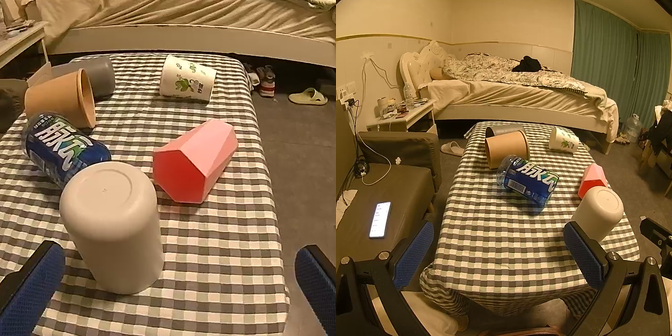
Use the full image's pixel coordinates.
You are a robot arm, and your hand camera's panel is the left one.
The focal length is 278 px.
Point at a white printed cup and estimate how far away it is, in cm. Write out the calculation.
Location: (188, 78)
Endpoints: (161, 74), (214, 84)
Apparent size = √((214 - 161)² + (84 - 74)²) = 54 px
Actual size ≈ 8.0 cm
Distance from the camera = focal length · actual size / apparent size = 278 · 8.0 / 54 = 41.2 cm
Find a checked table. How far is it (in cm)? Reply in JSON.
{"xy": [218, 294], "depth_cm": 21.7}
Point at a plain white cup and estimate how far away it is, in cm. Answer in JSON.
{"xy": [114, 227], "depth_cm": 15.9}
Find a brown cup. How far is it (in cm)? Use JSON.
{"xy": [63, 99], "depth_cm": 32.8}
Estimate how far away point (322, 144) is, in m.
1.143
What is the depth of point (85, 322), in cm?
19.5
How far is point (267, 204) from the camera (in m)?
0.288
